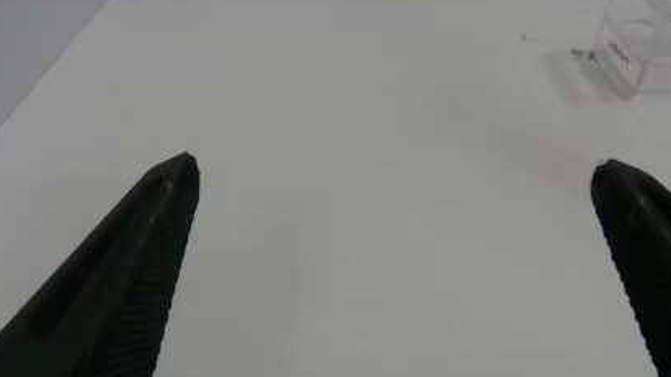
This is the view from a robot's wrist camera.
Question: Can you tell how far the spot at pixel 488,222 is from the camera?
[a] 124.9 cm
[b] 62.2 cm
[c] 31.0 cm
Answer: c

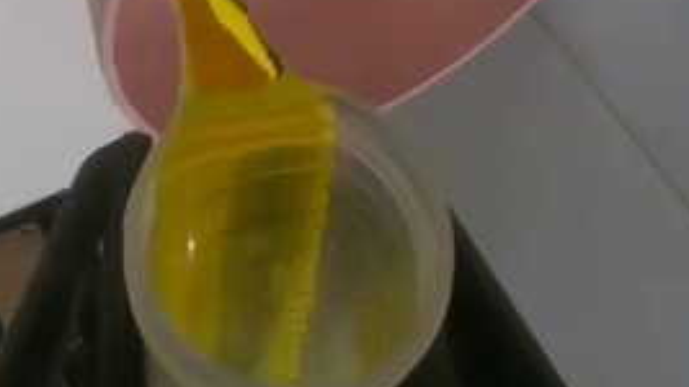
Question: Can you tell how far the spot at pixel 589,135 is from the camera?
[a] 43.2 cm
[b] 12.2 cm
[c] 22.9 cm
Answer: a

